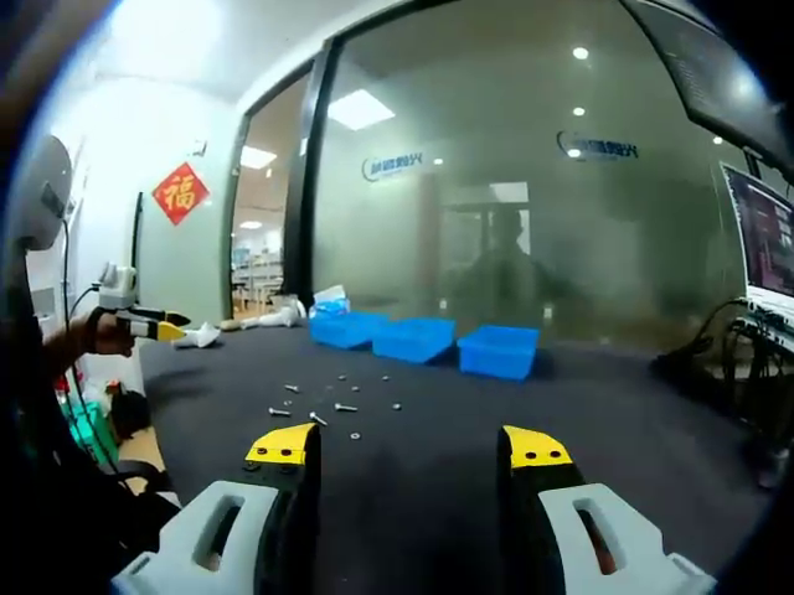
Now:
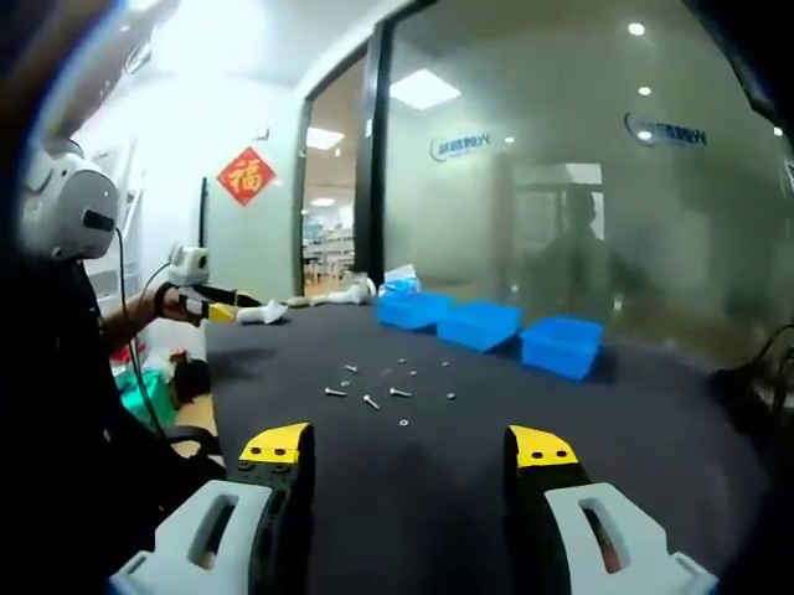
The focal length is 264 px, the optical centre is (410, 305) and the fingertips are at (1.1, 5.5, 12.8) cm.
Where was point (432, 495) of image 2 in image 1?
[405, 502]
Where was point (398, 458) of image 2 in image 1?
[369, 467]
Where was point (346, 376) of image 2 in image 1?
[288, 395]
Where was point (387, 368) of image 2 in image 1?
[328, 386]
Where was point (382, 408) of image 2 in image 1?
[330, 424]
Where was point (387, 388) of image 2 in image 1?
[332, 405]
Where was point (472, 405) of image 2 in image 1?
[421, 413]
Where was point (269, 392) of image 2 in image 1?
[213, 416]
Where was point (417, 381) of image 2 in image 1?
[360, 395]
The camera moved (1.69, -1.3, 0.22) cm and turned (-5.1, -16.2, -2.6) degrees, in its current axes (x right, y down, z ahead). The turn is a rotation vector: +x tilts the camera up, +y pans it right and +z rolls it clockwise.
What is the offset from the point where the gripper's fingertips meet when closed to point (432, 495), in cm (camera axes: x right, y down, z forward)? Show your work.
Same point in image 1: (405, 502)
Lens distortion: too large to triangulate
Depth ≈ 16.0 cm
Right of the camera ≈ 1.7 cm
Down from the camera ≈ 14.3 cm
Offset = (right, down, depth) - fingertips = (1.7, 14.3, 16.0) - (1.1, 5.5, 12.8) = (0.6, 8.8, 3.2) cm
Would the fingertips close on that exact spot? no
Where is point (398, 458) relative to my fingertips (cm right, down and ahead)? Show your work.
Same point in image 1: (369, 467)
Lens distortion: too large to triangulate
Depth ≈ 20.2 cm
Right of the camera ≈ -1.0 cm
Down from the camera ≈ 13.3 cm
Offset = (right, down, depth) - fingertips = (-1.0, 13.3, 20.2) - (1.1, 5.5, 12.8) = (-2.1, 7.8, 7.4) cm
Would the fingertips close on that exact spot? no
